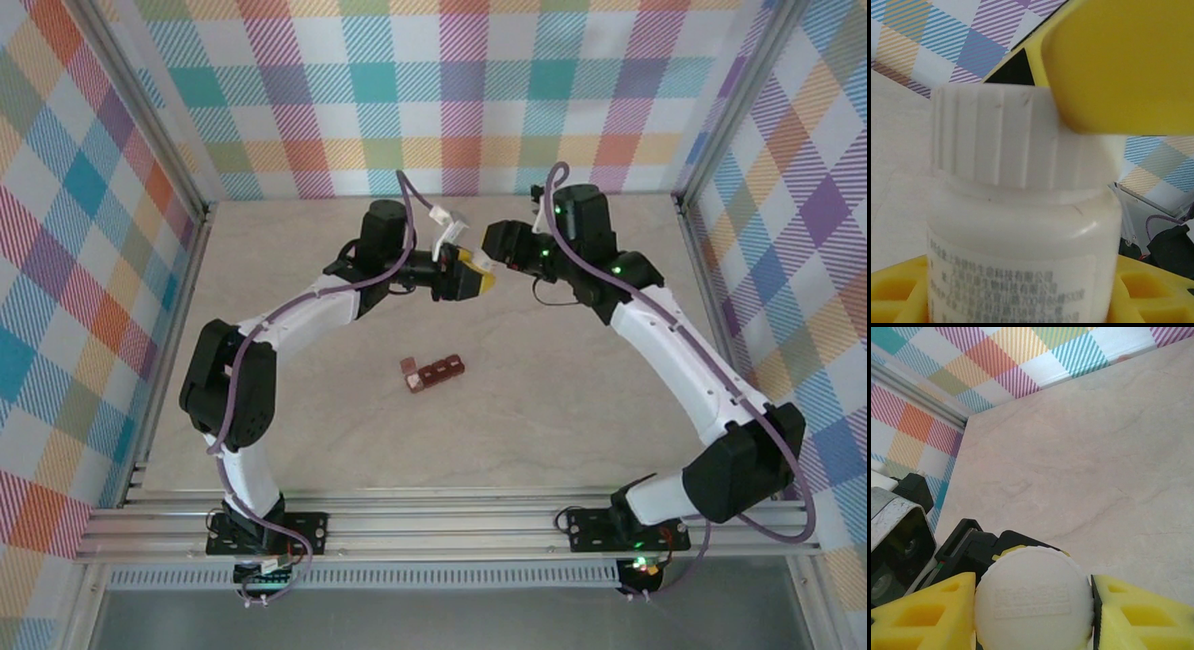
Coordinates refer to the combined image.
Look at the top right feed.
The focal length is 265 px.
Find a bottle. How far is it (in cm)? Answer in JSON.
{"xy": [1023, 243], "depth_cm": 5.0}
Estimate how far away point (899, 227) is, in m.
0.344
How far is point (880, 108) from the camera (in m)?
0.490
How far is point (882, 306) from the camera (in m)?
0.061
